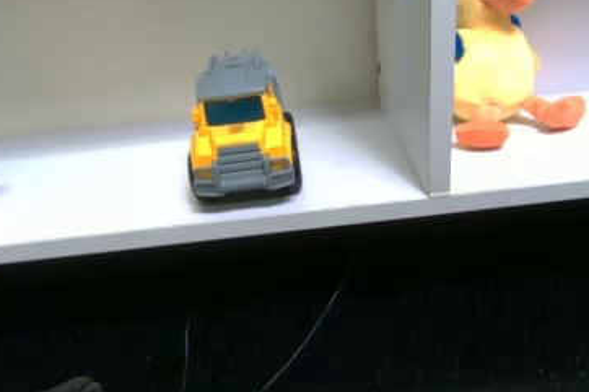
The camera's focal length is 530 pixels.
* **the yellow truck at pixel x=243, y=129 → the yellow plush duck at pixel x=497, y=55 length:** 17.6 centimetres
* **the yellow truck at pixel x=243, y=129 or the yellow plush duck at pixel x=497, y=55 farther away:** the yellow plush duck
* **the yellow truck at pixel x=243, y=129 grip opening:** 5.4 centimetres
